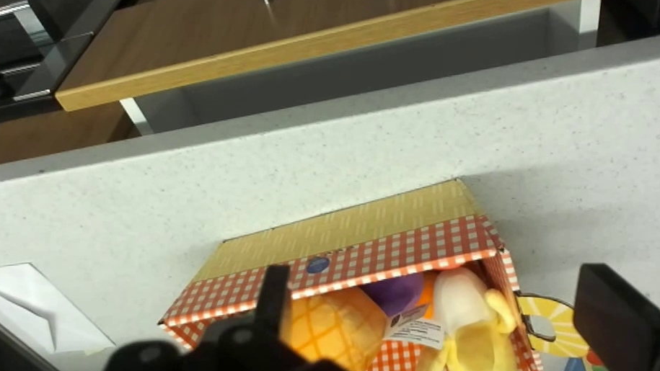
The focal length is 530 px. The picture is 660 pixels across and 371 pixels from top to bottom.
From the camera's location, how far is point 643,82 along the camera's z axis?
1.155 ft

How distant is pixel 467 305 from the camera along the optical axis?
0.368 m

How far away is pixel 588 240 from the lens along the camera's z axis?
0.457 m

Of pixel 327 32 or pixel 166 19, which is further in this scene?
pixel 166 19

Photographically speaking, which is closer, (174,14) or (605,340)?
(605,340)

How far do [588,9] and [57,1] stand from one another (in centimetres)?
76.2

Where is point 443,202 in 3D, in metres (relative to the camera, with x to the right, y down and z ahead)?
(0.085, 0.013, 0.398)

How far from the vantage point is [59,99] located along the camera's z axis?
0.429 meters

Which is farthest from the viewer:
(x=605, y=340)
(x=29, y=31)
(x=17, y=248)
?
(x=29, y=31)

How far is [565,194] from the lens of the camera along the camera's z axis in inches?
16.62

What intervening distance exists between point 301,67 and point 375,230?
0.215 meters

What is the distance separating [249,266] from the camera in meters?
0.428

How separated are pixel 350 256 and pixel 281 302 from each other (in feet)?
0.836

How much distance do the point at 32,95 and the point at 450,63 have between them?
441mm

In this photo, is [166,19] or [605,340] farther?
[166,19]

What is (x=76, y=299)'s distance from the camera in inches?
21.95

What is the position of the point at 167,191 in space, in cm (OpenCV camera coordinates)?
(-13.7, 0.5, 44.6)

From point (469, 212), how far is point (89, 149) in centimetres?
31.9

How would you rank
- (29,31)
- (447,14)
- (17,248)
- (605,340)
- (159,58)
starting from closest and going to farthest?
(605,340) < (447,14) < (159,58) < (17,248) < (29,31)

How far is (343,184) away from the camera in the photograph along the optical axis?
0.429 meters

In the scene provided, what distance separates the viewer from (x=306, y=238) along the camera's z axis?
433 mm

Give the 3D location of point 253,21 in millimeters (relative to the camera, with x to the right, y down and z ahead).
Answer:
(-60, -129, 425)

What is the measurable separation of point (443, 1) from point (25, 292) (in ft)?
1.636
